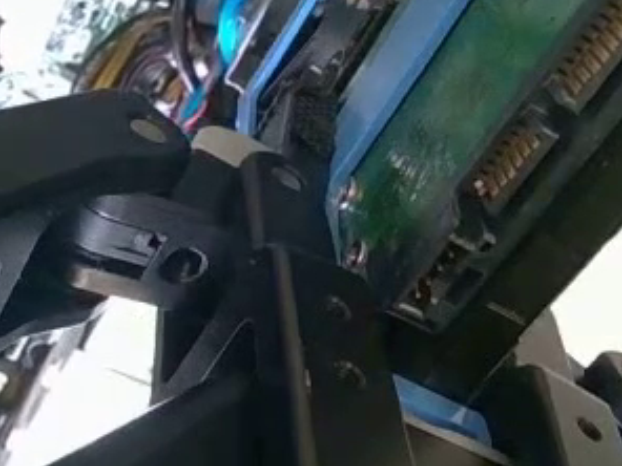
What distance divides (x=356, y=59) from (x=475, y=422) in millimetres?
69

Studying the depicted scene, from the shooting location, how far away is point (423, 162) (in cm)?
11.3

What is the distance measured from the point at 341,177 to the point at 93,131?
0.143 feet

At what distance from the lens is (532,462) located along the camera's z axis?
0.09 meters

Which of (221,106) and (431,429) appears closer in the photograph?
(431,429)

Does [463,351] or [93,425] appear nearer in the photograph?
[463,351]

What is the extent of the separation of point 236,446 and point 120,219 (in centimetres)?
3.7

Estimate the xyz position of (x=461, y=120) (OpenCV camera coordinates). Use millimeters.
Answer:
(20, -15, 107)

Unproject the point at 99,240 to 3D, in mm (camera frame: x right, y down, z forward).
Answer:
(-26, 1, 103)

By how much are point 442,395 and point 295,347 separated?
36 millimetres

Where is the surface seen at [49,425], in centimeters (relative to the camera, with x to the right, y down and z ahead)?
(-8.9, 6.6, 28.9)

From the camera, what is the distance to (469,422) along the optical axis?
0.350 ft

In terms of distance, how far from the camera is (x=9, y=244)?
0.306 feet

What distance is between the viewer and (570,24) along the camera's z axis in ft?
0.30

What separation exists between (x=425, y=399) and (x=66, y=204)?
0.169 feet

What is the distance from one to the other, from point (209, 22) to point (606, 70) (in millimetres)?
198

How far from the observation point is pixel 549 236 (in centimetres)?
9.8

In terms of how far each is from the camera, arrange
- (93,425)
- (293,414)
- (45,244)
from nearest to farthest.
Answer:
(293,414), (45,244), (93,425)

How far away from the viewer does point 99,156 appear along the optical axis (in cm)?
9.6

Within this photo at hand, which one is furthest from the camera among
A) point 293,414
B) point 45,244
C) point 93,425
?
point 93,425

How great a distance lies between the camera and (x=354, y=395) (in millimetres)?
80

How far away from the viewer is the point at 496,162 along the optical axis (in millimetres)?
100

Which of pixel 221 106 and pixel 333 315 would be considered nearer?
pixel 333 315
